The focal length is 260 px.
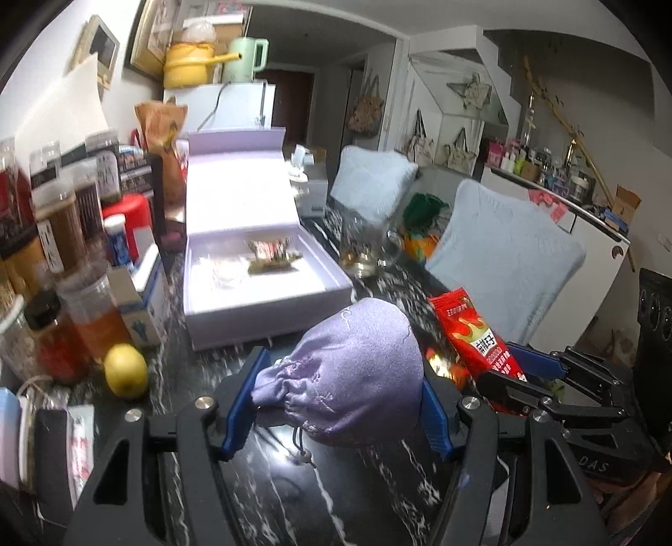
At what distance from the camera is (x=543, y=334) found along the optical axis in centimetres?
126.0

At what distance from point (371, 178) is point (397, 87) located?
4.782 ft

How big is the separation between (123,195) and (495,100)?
3.271 m

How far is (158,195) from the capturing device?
1.303 feet

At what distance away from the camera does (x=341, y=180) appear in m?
1.053

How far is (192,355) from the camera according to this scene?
0.906ft

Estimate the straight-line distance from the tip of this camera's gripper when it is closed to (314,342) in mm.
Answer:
41

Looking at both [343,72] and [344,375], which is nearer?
[344,375]

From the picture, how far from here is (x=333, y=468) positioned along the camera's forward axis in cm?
19.4

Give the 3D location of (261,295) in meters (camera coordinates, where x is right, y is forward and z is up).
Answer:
(-0.113, 0.389, -0.017)

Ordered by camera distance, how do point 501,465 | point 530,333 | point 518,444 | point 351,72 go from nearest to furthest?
point 518,444 → point 501,465 → point 530,333 → point 351,72

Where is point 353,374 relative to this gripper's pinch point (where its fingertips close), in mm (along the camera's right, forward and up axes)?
(7, -49, 5)

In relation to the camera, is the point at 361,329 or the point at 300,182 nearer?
the point at 361,329

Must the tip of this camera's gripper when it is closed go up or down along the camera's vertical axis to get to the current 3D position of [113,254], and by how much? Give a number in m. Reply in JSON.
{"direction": "up", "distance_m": 0.074}

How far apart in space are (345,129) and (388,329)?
11.168ft

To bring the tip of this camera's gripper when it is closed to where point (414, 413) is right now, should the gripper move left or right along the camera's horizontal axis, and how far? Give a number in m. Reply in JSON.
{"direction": "right", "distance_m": 0.031}

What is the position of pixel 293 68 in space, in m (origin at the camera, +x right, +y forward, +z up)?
(-0.613, 2.834, 3.233)

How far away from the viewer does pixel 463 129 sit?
82.34 inches

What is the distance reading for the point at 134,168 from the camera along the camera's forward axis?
1.075 feet

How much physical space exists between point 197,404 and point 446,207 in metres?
2.385

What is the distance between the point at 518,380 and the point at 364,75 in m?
2.918

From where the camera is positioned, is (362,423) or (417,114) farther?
(417,114)

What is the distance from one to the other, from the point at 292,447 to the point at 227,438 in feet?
0.599

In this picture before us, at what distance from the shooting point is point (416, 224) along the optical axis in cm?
219.8

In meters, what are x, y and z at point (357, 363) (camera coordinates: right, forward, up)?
(0.008, 0.084, -0.027)

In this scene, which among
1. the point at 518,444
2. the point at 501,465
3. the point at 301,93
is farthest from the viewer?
the point at 301,93

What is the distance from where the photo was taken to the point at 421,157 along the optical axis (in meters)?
2.039
